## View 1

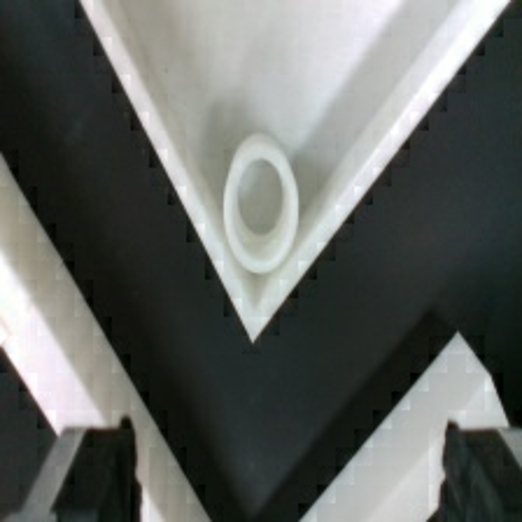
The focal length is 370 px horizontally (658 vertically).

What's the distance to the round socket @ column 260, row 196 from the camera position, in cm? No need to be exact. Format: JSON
{"result_cm": 19}
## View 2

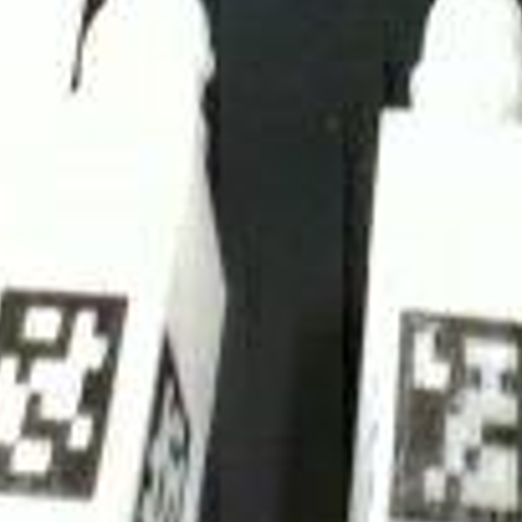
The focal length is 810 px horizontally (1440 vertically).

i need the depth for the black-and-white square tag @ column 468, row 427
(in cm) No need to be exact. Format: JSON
{"result_cm": 11}
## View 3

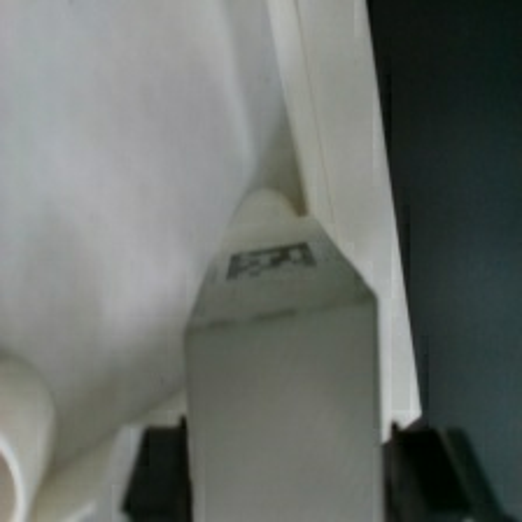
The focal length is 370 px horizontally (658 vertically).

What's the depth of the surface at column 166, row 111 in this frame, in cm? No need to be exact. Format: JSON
{"result_cm": 14}
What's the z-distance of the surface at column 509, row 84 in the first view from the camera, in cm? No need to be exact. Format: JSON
{"result_cm": 18}
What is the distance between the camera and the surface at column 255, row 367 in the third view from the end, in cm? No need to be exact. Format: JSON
{"result_cm": 20}
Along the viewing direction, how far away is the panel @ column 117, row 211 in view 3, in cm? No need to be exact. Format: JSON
{"result_cm": 15}
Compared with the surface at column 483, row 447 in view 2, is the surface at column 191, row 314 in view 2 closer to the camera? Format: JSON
{"result": false}
